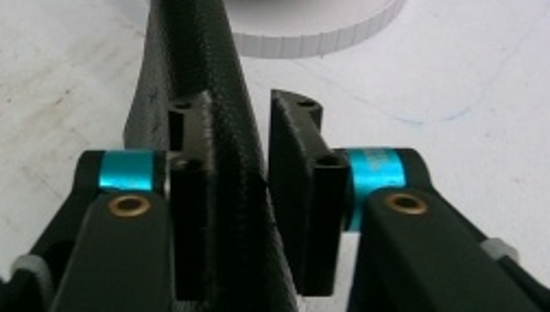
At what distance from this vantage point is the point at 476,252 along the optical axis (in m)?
0.070

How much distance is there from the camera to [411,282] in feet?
0.214

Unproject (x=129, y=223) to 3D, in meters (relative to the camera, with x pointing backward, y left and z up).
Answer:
(-0.069, 0.022, -0.010)

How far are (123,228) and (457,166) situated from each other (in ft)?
0.611

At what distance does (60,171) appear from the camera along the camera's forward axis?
20.5 cm

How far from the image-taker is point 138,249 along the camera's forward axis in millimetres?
64

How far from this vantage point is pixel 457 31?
0.276 metres

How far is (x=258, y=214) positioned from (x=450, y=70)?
0.185 m

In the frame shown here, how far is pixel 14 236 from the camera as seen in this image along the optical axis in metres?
0.185

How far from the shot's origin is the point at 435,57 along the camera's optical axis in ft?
0.866

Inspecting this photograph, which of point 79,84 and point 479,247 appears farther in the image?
point 79,84

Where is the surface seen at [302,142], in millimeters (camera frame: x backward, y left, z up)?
(-95, -5, 3)

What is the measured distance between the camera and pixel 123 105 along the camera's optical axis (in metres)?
0.229

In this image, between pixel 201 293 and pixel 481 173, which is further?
pixel 481 173

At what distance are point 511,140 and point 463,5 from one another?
0.096 m

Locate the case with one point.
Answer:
(210, 62)

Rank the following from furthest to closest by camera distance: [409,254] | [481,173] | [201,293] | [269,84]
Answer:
[269,84]
[481,173]
[201,293]
[409,254]

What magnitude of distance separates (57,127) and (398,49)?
0.182 metres
